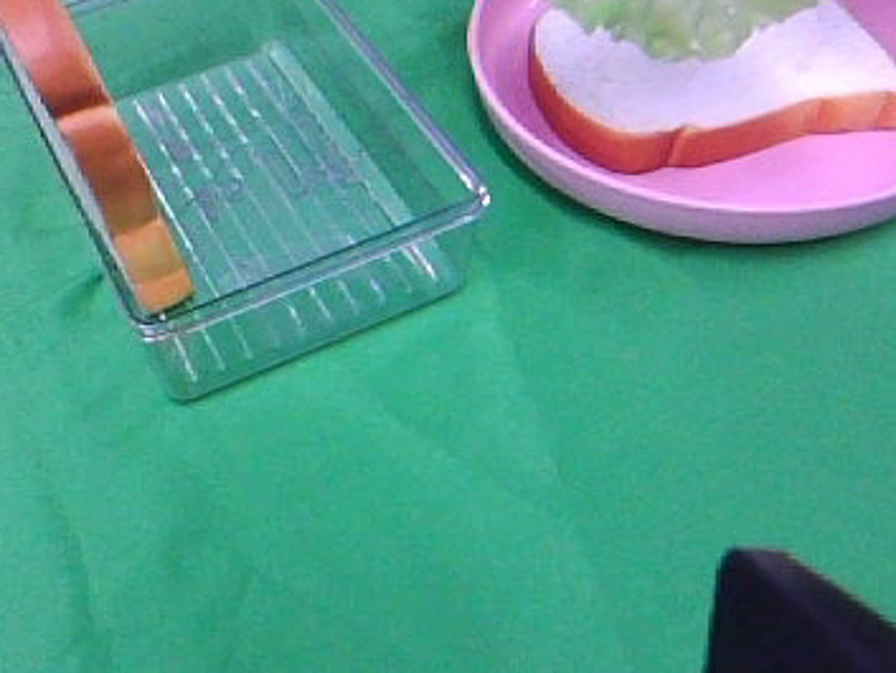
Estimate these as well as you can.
<question>With sorted(objs, key=lambda o: -o.x), would the plate at [813, 186] appear after or before a detection at the image's centre column?</question>
<answer>before</answer>
<question>Of the two upright gridlines in a rule-of-thirds overlay, which one, left or right, is more distant from the plate at [813, 186]?</question>
<answer>left</answer>
